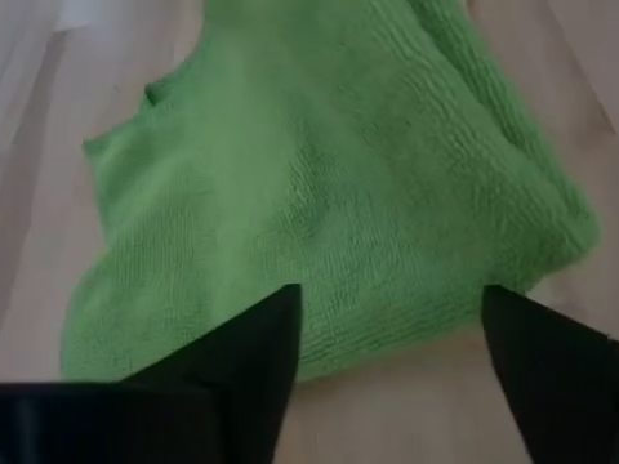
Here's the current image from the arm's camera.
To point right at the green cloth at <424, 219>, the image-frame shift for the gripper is up.
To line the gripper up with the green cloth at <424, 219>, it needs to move 1 cm to the right.
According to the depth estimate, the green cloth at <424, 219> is 13 cm from the camera.
